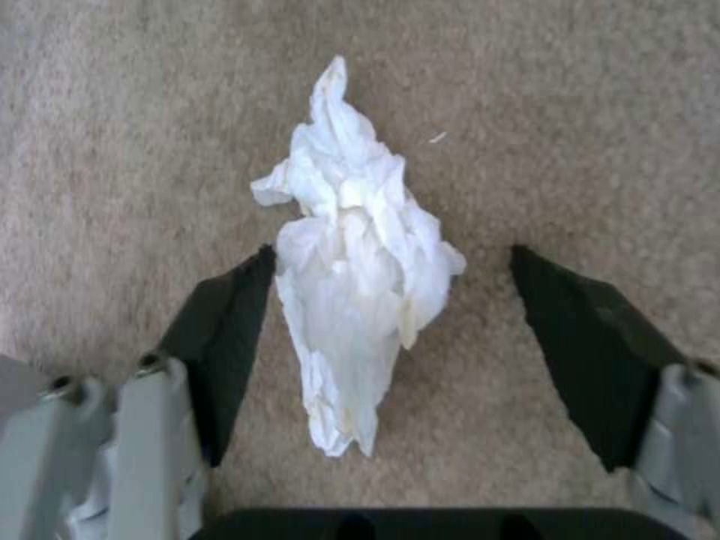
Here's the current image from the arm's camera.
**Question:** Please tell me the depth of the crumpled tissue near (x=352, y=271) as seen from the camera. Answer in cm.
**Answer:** Around 13.2 centimetres

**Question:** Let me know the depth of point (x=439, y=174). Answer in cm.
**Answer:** Around 13.7 centimetres

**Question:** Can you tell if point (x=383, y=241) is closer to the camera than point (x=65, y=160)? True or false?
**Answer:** True

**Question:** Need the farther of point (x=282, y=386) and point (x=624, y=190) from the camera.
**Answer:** Point (x=282, y=386)

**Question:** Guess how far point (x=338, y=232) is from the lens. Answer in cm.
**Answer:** Around 13.6 centimetres

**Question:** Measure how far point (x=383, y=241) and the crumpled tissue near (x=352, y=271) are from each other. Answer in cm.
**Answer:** Around 1.4 centimetres

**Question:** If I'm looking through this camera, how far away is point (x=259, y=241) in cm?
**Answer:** Around 17.6 centimetres

